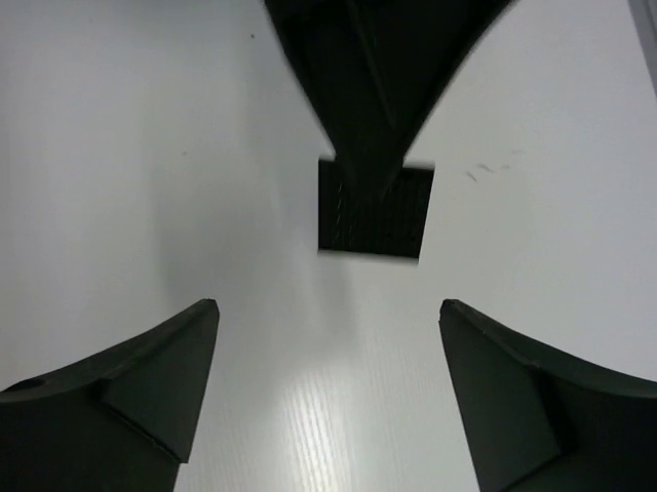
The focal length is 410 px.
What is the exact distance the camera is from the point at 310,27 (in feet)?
0.387

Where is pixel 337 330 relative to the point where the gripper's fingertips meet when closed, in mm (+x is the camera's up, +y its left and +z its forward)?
(-45, -4, 188)

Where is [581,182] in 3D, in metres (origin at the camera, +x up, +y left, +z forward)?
(0.067, -0.241, 0.393)

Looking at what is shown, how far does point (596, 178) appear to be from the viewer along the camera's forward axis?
397 mm

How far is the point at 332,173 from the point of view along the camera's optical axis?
161 mm

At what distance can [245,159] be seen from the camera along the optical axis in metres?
0.348

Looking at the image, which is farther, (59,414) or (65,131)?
(65,131)

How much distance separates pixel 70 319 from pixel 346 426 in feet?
0.763

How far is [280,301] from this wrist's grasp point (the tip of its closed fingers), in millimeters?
191

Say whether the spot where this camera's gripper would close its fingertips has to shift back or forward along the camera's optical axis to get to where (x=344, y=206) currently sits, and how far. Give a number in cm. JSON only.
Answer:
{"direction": "forward", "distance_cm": 2.3}

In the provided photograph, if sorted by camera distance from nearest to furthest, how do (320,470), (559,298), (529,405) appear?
(529,405) < (320,470) < (559,298)

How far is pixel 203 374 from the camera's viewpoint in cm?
13.2

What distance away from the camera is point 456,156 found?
37.8 cm

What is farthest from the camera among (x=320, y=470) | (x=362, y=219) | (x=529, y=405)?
(x=320, y=470)

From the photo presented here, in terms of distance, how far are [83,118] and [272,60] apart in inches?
6.62

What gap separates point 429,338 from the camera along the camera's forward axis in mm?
347

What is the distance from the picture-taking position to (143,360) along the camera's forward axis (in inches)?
3.54

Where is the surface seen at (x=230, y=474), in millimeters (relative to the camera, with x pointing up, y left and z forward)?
(-172, 81, 309)

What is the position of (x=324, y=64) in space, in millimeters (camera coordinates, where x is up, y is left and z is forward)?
(59, 3, 126)

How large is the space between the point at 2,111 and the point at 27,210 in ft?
0.283

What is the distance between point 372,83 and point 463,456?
0.322m

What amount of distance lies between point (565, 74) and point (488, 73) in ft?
0.282

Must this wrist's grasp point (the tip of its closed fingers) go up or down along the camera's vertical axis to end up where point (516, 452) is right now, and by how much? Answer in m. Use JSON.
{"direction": "down", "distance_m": 0.023}

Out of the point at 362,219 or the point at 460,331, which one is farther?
the point at 362,219

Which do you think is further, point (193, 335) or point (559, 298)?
point (559, 298)

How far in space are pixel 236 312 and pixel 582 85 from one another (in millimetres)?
409

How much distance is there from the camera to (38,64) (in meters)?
0.334
